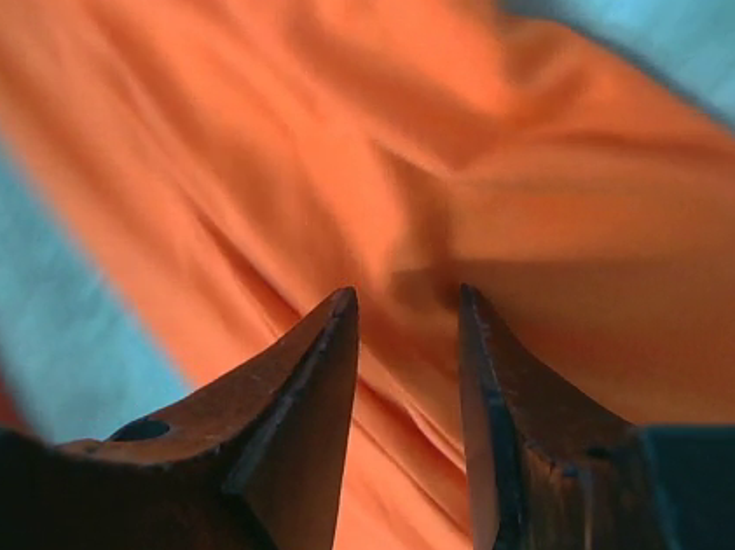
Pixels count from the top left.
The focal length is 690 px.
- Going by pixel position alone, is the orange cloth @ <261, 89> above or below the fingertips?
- above
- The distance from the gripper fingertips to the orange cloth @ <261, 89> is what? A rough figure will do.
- 6 centimeters
